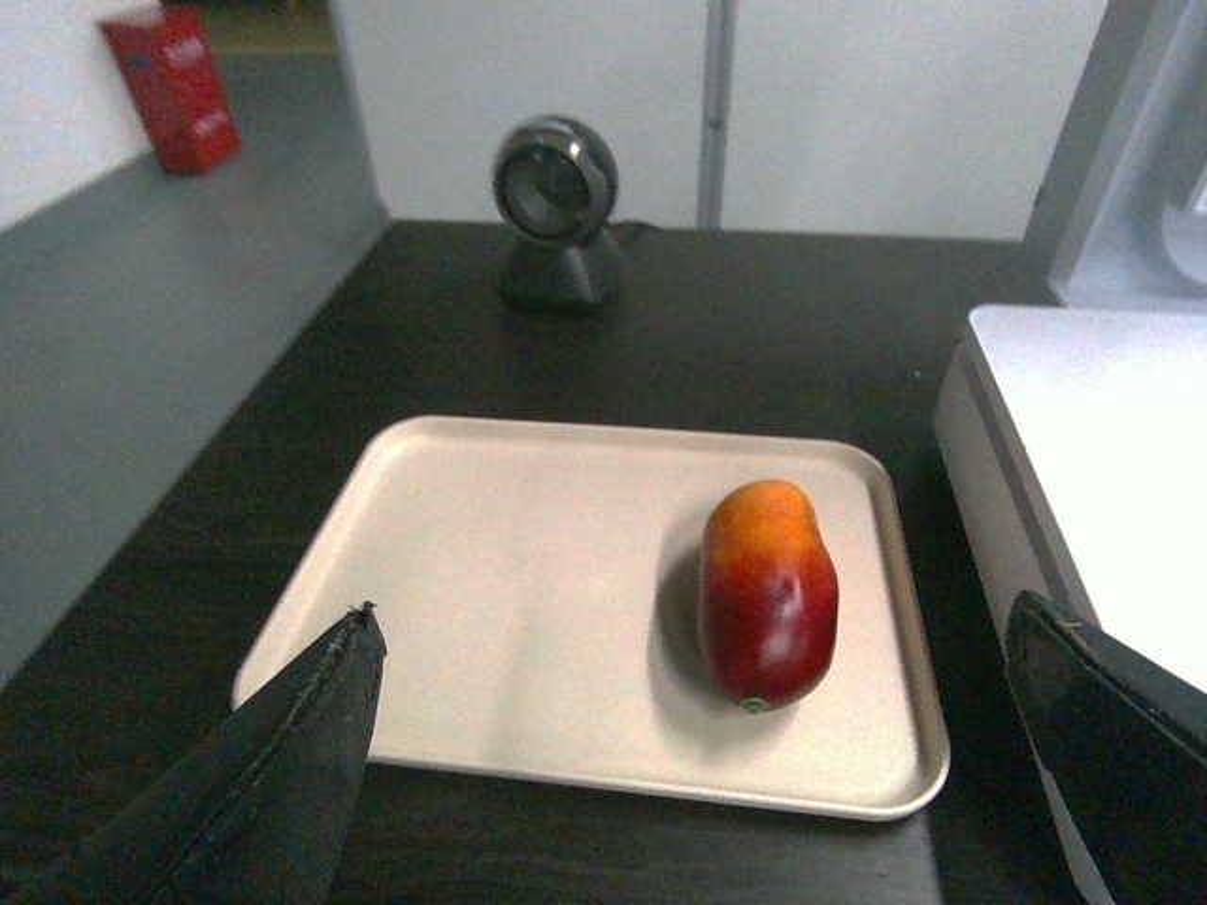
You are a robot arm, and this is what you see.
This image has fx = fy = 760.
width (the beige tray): 31 centimetres.
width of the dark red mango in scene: 6 centimetres.
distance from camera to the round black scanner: 55 centimetres.
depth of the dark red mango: 31 centimetres.
